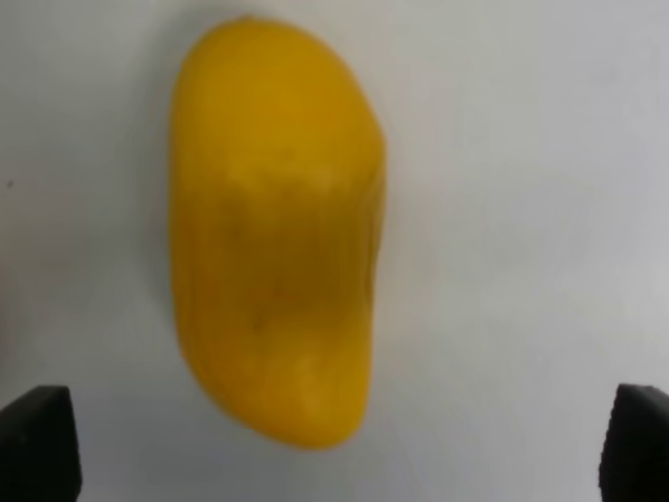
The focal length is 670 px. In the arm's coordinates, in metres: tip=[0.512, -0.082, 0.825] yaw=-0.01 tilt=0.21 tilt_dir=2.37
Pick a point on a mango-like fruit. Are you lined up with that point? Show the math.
Mango-like fruit: pixel (278, 140)
Spot straight below the gripper: (382, 296)
Error right in the image ≈ -0.024 m
Error up in the image ≈ 0.050 m
Image right, in the arm's axes = (cos(yaw), sin(yaw)) = (cos(-0.01), sin(-0.01)) = (1.000, -0.010)
Image up, in the arm's axes = (-sin(yaw), cos(yaw)) = (0.010, 1.000)
Move = error right × image right + error up × image up = -0.024 × (1.000, -0.010) + 0.050 × (0.010, 1.000) = (-0.024, 0.050) m
New position = tip + move = (0.512, -0.082) + (-0.024, 0.050) = (0.488, -0.032) m
Length of the move = √((-0.024)² + 0.050²) = 0.055 m
Lined up (within 0.02 m)? 0.055 ≥ 0.02, so no
